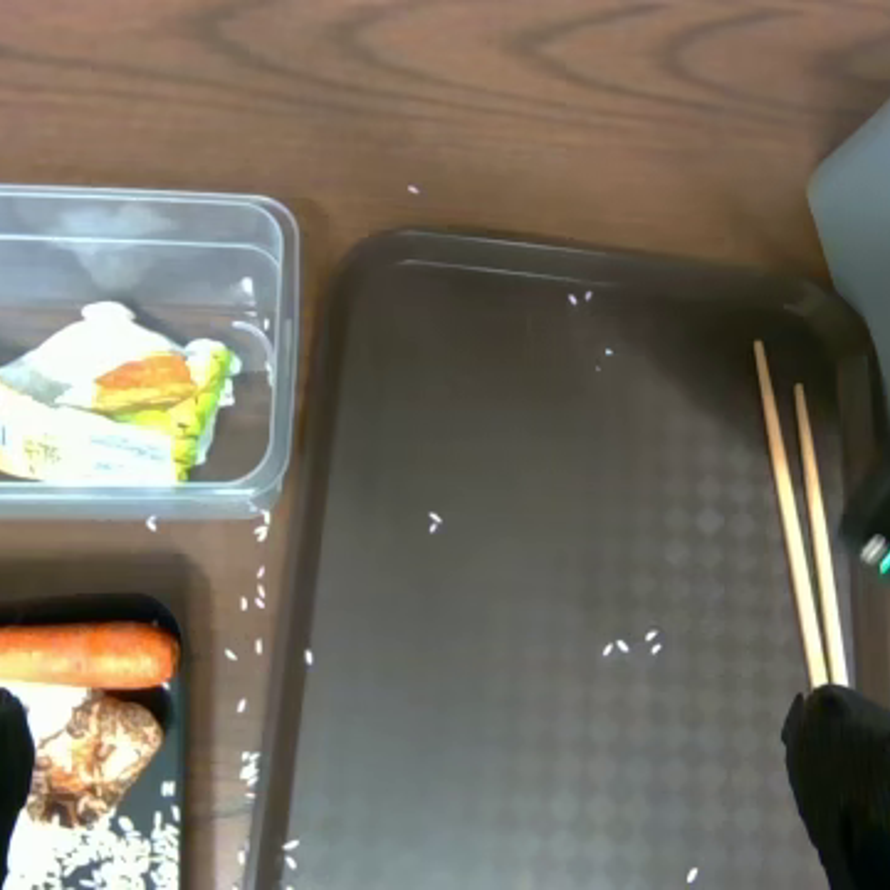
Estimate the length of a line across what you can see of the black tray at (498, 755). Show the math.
True size ~ 25.1 cm
Opposite edges: (297, 553), (793, 612)
Size in the image = sqrt((793 - 297)**2 + (612 - 553)**2) = 499 px
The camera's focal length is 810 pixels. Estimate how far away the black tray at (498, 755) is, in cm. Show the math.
Depth = focal length * true size / size in the image = 810 * 25.1 / 499 = 40.7 cm
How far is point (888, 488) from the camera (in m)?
0.196
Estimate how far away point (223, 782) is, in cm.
36.7
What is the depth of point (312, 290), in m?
0.434
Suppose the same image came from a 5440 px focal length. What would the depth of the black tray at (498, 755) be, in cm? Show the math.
Depth = focal length * true size / size in the image = 5440 * 25.1 / 499 = 273.6 cm
